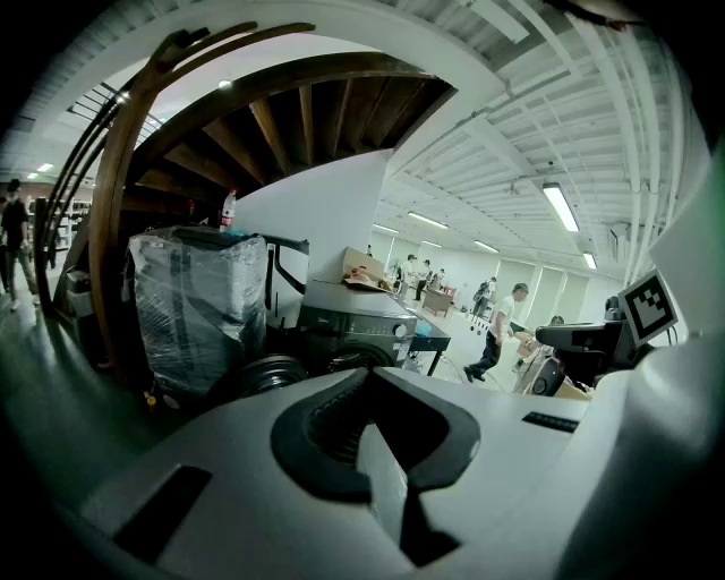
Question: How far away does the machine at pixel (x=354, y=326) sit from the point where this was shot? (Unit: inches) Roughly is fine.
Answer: The camera sees the machine at pixel (x=354, y=326) at a depth of 30 inches.

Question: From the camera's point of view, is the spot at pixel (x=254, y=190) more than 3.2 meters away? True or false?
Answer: False

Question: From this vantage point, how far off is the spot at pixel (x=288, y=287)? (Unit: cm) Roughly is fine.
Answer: The spot at pixel (x=288, y=287) lies at roughly 144 centimeters from the camera.

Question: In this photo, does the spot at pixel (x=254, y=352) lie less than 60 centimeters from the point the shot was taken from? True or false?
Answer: False

